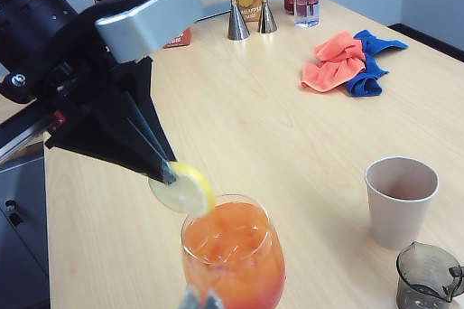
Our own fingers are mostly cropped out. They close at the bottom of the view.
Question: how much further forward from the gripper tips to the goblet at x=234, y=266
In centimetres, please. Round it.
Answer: Approximately 13 cm.

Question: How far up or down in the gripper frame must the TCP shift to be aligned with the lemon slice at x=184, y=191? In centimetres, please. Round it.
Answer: 10 cm down.

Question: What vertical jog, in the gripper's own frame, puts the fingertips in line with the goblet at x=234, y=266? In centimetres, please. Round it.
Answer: 13 cm down.

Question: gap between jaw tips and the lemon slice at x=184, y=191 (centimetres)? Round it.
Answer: Approximately 20 cm.

